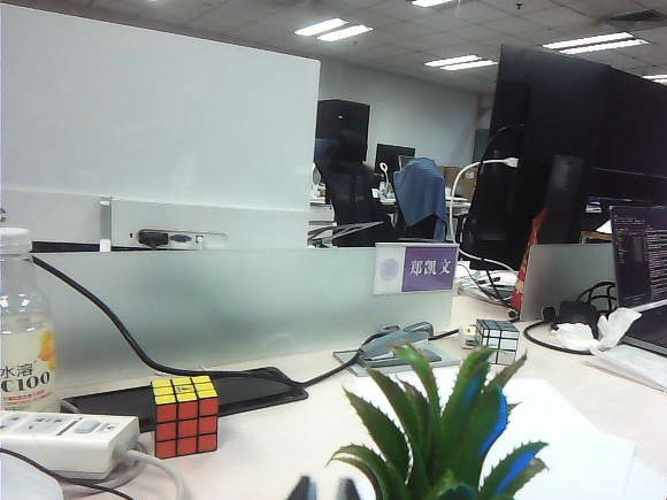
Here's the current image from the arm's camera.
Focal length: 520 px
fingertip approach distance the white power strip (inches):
9.8
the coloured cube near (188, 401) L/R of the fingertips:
left
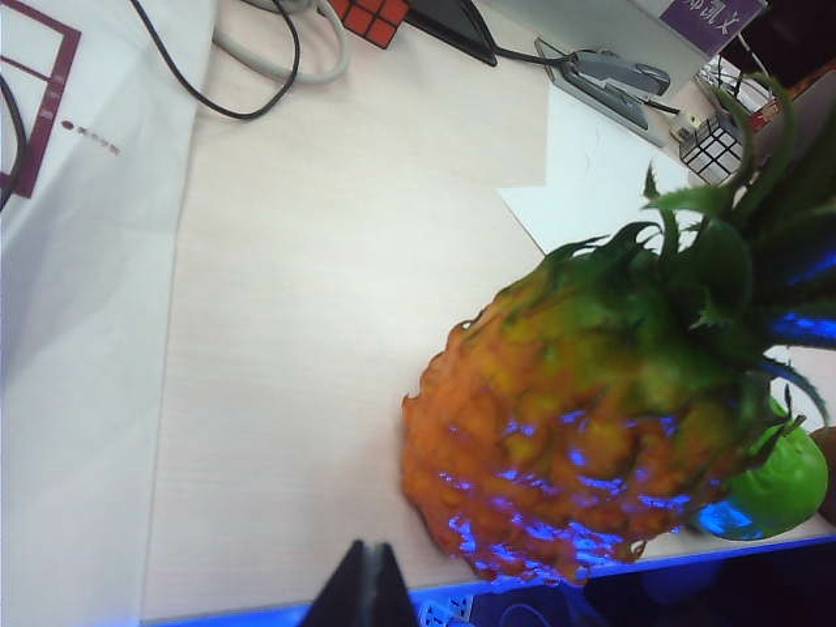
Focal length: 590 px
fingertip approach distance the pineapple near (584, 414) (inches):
2.7
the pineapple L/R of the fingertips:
right
